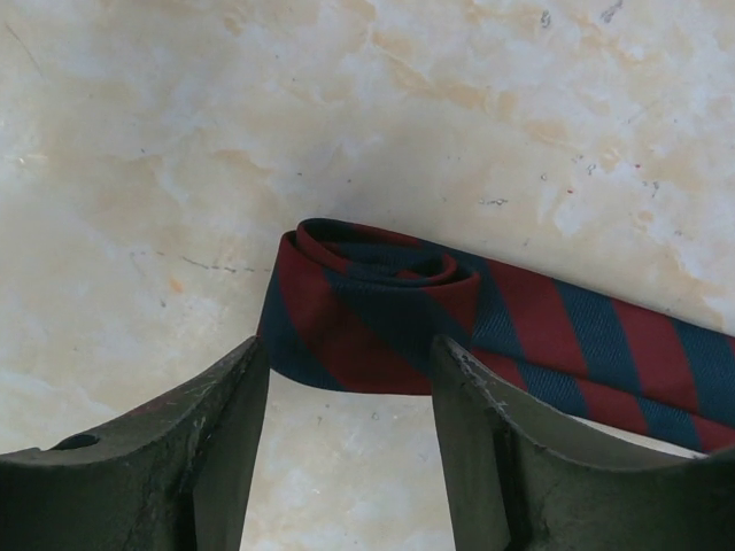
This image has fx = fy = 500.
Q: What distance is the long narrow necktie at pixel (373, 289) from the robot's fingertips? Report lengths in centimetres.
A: about 1.9 cm
